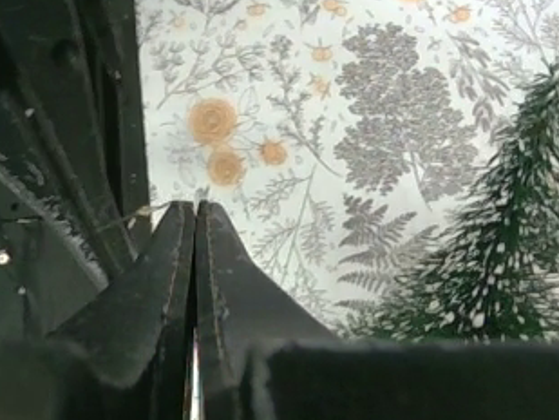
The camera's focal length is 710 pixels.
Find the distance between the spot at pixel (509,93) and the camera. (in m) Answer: 0.564
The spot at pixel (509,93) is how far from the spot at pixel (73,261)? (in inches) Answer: 14.3
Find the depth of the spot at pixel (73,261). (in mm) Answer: 541
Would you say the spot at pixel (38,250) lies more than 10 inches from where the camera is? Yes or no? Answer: yes
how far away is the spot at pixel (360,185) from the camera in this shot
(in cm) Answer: 55.1
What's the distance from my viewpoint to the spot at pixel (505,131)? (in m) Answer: 0.560
